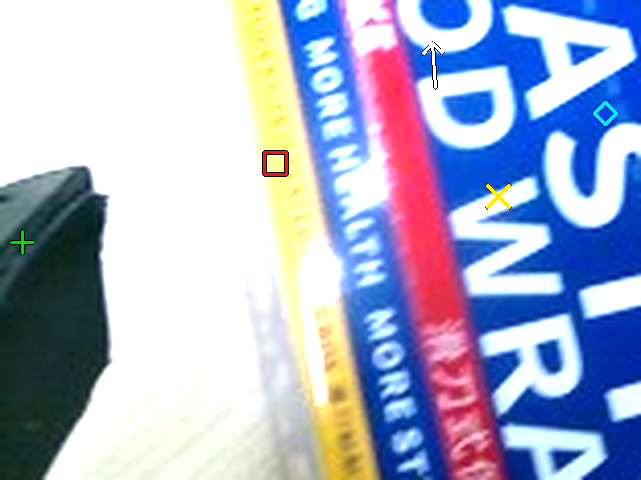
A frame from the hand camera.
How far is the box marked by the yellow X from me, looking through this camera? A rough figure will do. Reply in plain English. The distance between the camera and the box marked by the yellow X comes out to 9 centimeters.
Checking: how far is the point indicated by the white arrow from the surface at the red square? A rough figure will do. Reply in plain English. Straight-line distance, the point indicated by the white arrow to the surface at the red square: 2 centimeters.
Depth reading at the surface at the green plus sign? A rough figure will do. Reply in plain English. From the lens, the surface at the green plus sign is about 8 centimeters away.
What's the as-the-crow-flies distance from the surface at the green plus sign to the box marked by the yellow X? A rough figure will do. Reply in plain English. A string stretched from the surface at the green plus sign to the box marked by the yellow X would measure 4 centimeters.
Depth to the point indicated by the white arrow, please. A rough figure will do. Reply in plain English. The camera depth at the point indicated by the white arrow is 9 centimeters.
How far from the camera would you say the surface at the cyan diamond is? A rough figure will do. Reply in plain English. The camera depth at the surface at the cyan diamond is 9 centimeters.
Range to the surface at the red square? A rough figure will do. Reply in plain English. The depth of the surface at the red square is 9 centimeters.
